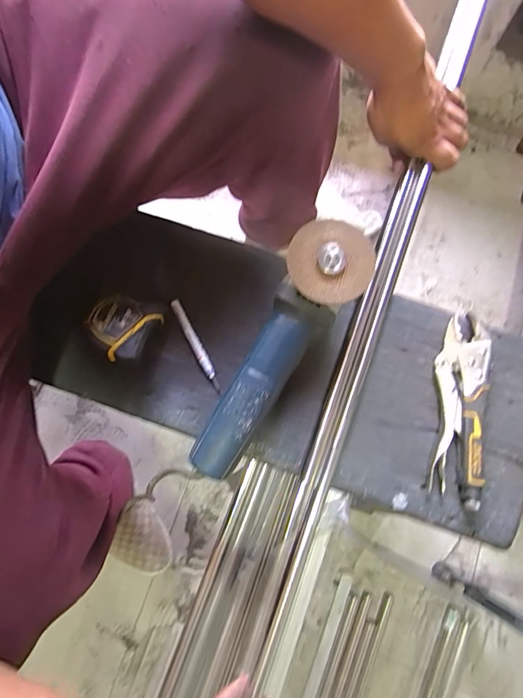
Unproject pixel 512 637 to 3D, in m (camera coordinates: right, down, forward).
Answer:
(0.464, 0.534, 0.761)

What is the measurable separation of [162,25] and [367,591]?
0.920 m

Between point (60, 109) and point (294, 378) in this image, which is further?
point (294, 378)

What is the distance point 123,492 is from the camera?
69.8 centimetres

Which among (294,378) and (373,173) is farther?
(373,173)

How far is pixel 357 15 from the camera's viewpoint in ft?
1.184

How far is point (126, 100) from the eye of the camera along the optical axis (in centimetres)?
36.6

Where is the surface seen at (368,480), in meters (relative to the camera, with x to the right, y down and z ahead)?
(0.122, 0.148, 0.466)

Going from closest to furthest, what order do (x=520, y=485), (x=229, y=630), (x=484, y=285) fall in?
(x=520, y=485) < (x=229, y=630) < (x=484, y=285)

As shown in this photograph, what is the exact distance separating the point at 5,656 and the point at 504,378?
553 millimetres

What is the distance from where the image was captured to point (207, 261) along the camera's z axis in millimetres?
508

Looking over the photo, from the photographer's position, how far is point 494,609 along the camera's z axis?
680 mm

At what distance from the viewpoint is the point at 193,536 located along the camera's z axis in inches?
32.91

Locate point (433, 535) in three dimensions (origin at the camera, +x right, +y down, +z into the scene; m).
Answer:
(0.341, 0.368, 0.815)

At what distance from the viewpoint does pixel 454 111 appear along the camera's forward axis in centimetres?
49.9

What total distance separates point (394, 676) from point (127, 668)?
0.511 m

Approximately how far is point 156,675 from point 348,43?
1.075 m

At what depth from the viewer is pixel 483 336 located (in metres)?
0.483

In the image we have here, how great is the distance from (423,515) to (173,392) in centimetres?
31.6

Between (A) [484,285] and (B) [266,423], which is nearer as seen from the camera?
(B) [266,423]

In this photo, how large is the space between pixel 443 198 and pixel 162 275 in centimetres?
72.5

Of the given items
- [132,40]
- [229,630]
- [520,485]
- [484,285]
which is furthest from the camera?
[484,285]

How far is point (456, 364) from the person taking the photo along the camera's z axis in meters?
0.477
